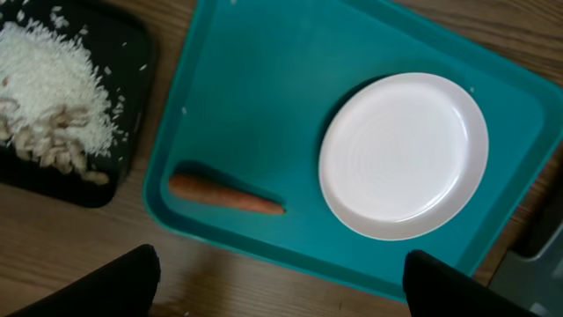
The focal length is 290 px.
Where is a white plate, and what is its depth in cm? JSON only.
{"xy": [405, 149], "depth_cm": 31.8}
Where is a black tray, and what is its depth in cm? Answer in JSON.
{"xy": [116, 27], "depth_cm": 26.7}
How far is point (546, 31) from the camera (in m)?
0.30
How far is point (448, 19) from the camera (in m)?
0.29
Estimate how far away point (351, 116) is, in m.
0.30
